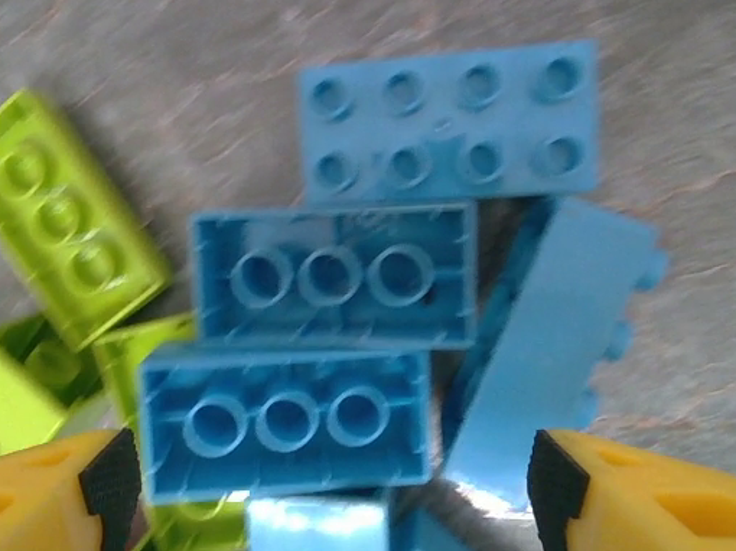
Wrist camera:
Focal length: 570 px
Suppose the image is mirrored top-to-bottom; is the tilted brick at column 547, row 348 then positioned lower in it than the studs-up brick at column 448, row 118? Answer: no
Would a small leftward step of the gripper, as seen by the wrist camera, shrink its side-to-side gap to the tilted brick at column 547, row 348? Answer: no
